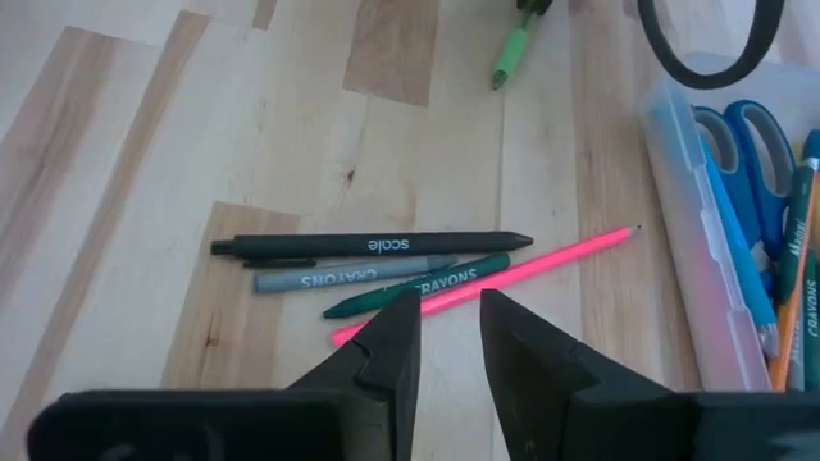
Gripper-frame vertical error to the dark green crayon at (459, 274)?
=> down by 0.028 meters
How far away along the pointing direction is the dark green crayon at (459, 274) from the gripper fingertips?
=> 0.076 meters
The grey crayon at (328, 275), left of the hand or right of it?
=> left
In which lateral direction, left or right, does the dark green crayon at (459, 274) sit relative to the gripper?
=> right
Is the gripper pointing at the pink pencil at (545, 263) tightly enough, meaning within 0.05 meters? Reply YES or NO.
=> NO
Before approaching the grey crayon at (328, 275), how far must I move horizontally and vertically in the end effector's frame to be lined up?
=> left by 0.046 meters, down by 0.023 meters
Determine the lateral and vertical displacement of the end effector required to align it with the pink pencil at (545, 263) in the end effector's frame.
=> right by 0.055 meters, down by 0.029 meters
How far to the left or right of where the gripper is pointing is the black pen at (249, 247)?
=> left by 0.078 meters
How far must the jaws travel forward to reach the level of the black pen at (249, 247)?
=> 0.065 meters
